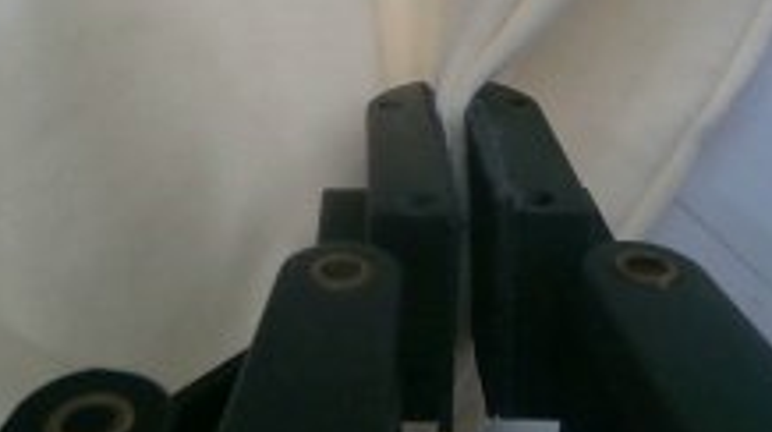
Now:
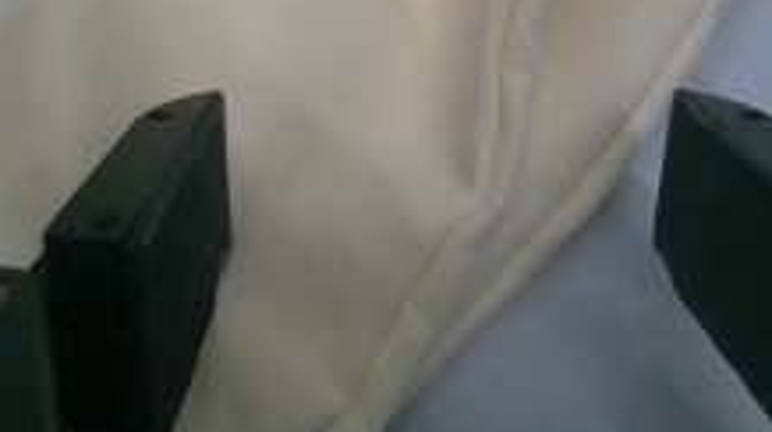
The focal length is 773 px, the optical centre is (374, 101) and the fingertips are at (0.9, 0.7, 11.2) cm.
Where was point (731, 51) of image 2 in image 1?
[712, 177]
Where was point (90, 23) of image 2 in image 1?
[38, 130]
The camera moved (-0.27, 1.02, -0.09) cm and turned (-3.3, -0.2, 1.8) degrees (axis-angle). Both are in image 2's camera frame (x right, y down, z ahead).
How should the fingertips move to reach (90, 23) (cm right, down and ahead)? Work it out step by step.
In image 1: (38, 130)
Lens distortion: small
Without the rotation = (38, 130) rotated by (3.3, 0.2, -1.8) degrees = (42, 96)
Shift in y = 96 - 23 = 73 px
Pixels from centre = 96 - 101 = -5 px
Depth = (focal length * move down - pixels from centre * move ahead) / shift = (773 * 1.02 - (-5) * (-0.09)) / 73 = (788.46 - 0.45) / 73 = 788.01 / 73 = 10.8 cm
Right of the camera = (x - centre x) * depth / focal length = (90 - 374) * 10.8 / 773 = -4.0 cm
Down from the camera = (y - centre y) * depth / focal length = (23 - 101) * 10.8 / 773 = -1.1 cm
Offset = (right, down, depth) - fingertips = (-4.0, -1.1, 10.8) - (0.9, 0.7, 11.2) = (-4.9, -1.8, -0.4) cm
Between the fingers? maybe
